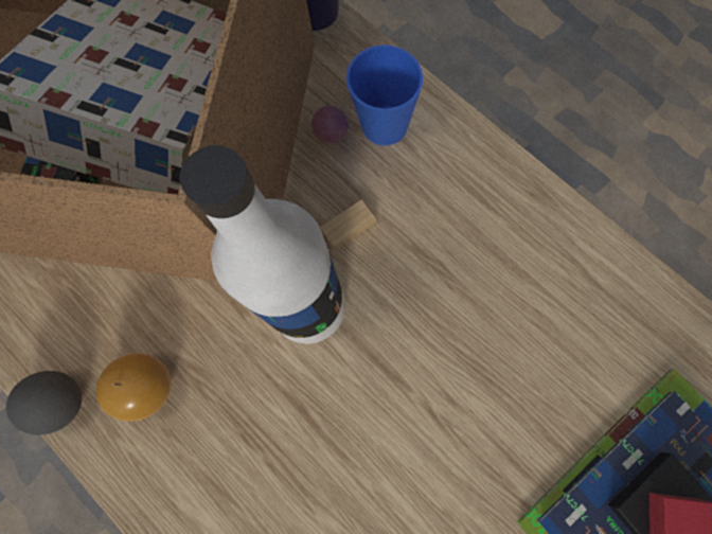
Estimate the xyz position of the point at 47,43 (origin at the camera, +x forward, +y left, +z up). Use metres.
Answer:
(0.445, 0.254, 0.184)

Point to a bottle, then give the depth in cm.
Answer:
(265, 248), 29.9 cm

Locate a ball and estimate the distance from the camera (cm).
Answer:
[43,403], 46.5 cm

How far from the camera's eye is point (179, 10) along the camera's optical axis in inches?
20.88

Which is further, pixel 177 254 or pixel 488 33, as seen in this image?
pixel 488 33

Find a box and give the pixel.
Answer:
[108,89]

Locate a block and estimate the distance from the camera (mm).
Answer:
[348,225], 537 mm

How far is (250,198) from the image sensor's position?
0.25 m

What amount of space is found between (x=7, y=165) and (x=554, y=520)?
66.4 centimetres

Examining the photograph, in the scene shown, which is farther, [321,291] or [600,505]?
[600,505]

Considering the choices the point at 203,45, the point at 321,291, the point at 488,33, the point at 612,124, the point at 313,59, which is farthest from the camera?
the point at 488,33

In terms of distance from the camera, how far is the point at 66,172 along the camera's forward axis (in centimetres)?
54.1

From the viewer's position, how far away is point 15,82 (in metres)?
0.41

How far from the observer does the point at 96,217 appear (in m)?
0.39

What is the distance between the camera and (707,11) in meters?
1.32

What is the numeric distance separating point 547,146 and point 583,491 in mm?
973

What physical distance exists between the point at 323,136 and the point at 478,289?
0.762 feet

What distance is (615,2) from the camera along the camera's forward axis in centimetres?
134.2

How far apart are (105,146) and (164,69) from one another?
0.09m

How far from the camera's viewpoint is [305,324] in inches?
16.64

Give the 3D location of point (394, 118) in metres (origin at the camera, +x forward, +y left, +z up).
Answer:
(0.507, -0.039, 0.148)
